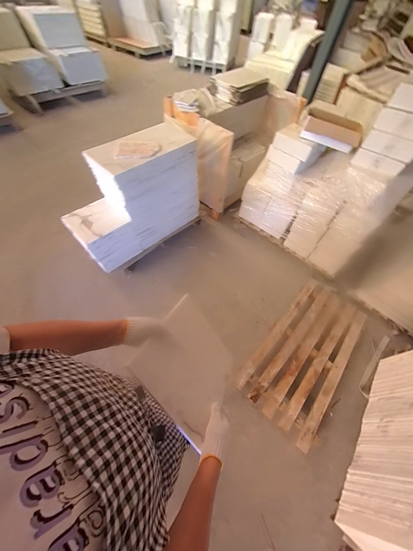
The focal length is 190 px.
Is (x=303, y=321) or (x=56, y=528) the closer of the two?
(x=56, y=528)

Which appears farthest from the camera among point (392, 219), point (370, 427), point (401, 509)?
point (392, 219)

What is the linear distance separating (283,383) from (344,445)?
43.3 centimetres

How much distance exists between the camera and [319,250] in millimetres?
1429

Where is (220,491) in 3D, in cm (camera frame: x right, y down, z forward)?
(7.3, 109.1, 95.0)

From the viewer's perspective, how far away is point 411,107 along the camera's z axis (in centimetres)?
83.3

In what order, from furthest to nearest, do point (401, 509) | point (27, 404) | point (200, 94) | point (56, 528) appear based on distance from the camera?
point (200, 94), point (401, 509), point (27, 404), point (56, 528)

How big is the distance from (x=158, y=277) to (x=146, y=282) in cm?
10.0

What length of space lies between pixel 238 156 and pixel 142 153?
926 millimetres

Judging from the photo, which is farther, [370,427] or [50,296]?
[50,296]

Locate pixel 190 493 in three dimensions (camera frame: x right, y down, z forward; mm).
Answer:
(-29, 406, 351)

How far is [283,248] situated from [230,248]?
1.472ft

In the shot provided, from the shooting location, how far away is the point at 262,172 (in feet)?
4.318

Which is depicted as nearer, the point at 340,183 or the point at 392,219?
the point at 340,183

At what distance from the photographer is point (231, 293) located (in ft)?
4.487

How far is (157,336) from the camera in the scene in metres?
0.473

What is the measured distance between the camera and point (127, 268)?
1.425 metres

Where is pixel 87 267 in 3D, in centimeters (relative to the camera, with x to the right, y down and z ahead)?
(-88.3, -5.8, 140.1)

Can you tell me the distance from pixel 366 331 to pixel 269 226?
1123 mm

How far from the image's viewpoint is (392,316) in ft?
4.377

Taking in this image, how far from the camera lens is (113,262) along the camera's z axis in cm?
129.6

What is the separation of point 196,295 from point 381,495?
1213 millimetres

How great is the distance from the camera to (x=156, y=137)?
110.3cm
